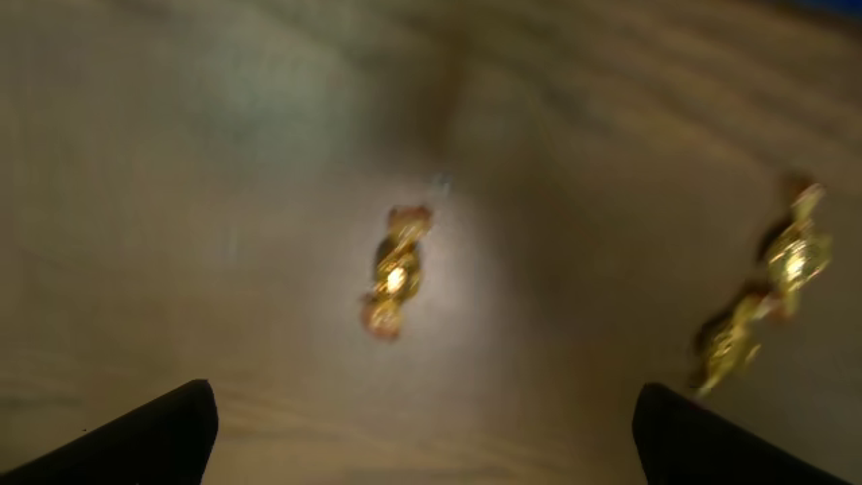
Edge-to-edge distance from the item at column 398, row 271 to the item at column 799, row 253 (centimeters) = 13.9
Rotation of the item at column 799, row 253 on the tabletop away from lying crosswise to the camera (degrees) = 67
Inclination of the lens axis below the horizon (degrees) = 71
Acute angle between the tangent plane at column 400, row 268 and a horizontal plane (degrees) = 1
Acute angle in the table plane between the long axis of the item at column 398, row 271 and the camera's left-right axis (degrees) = 75
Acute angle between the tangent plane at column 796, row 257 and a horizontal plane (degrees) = 2
